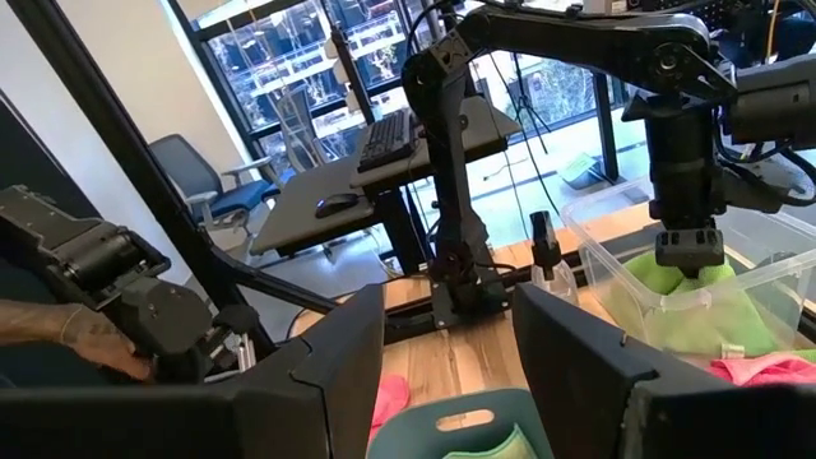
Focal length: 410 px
approach-axis distance from fingertips to the green towel located at x=692, y=330 (metres)	0.27
approach-axis distance from fingertips to the pink towel located at x=774, y=369 (metres)	0.22
the green towel located at x=692, y=330 height off gripper centerline, wrist view (metres)	0.20 down
sideways alignment to the green towel located at x=692, y=330 (metres)	0.28 right
the pink towel located at x=774, y=369 left or right of hand	right
